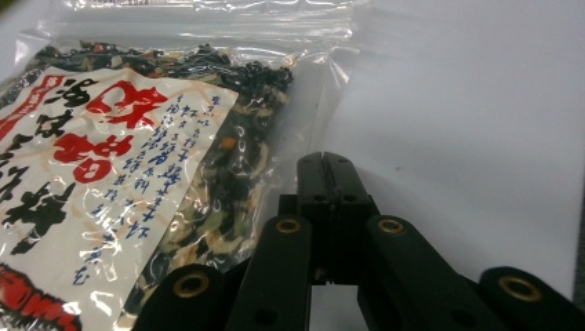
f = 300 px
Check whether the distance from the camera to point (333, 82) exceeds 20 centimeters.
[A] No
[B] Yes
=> [A] No
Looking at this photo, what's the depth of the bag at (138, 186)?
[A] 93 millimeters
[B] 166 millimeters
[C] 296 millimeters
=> [A] 93 millimeters
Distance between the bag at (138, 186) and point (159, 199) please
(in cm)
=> 0.9 centimeters
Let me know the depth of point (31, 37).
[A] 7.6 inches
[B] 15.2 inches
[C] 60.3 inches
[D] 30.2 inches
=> [A] 7.6 inches
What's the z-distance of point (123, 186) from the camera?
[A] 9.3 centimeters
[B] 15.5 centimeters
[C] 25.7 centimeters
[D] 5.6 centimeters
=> [A] 9.3 centimeters
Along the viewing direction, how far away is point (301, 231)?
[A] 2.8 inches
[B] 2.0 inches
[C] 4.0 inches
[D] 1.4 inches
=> [A] 2.8 inches
